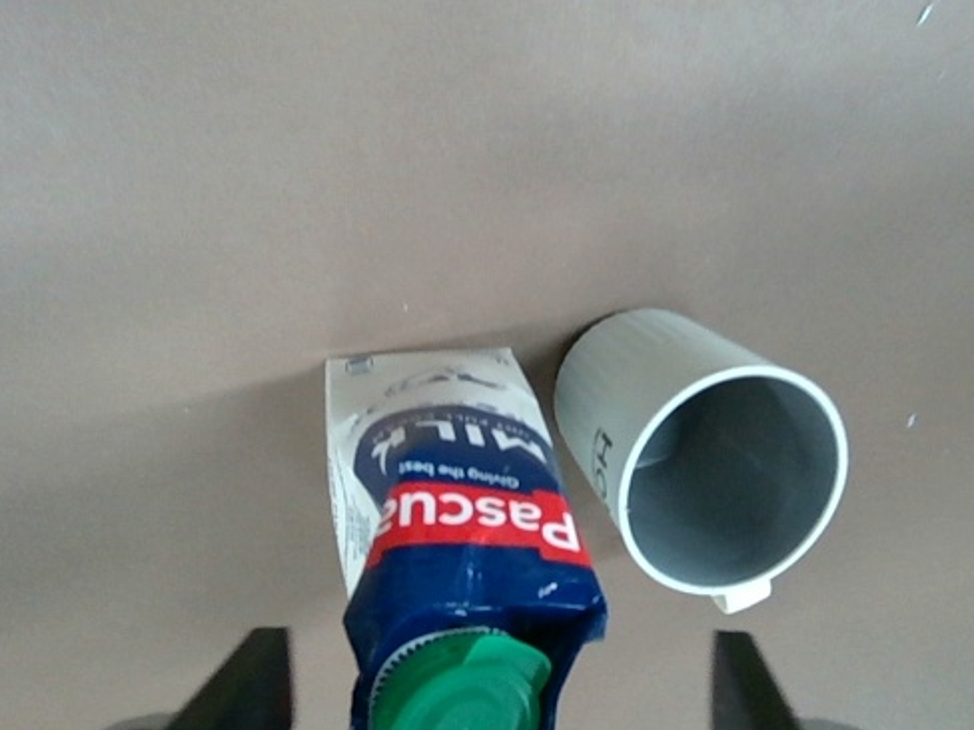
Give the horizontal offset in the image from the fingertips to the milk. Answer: Left 8 millimeters.
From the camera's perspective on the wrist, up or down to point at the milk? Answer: Up.
